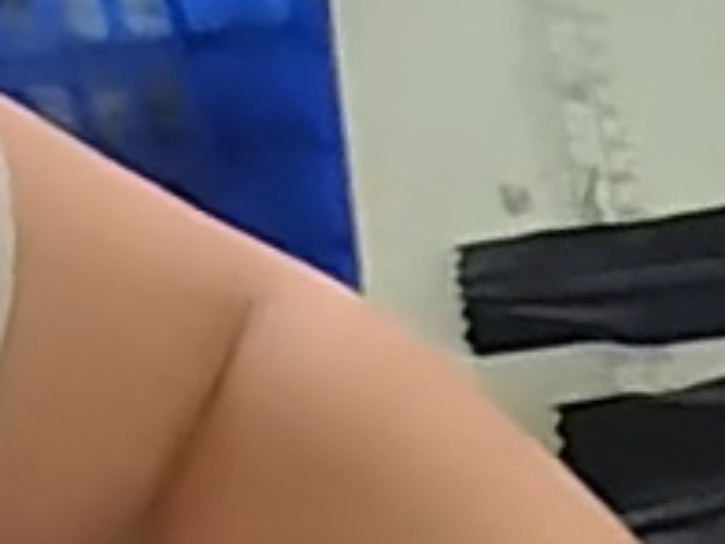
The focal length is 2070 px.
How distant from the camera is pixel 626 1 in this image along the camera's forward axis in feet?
1.704

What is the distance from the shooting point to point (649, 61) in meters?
0.506

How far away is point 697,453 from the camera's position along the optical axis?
1.451 ft

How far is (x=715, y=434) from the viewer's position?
17.53 inches

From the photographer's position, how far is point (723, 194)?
482 mm

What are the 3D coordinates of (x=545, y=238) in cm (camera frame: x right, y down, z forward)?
(4.3, -0.8, 48.0)

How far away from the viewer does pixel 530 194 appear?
1.634 ft

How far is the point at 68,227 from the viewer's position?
13.54 inches

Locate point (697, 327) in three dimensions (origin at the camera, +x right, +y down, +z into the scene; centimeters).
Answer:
(7.6, 1.3, 46.7)

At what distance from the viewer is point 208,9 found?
664 millimetres

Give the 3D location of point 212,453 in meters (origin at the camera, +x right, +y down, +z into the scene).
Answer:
(-0.023, 0.029, 0.328)

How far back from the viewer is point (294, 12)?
25.92 inches
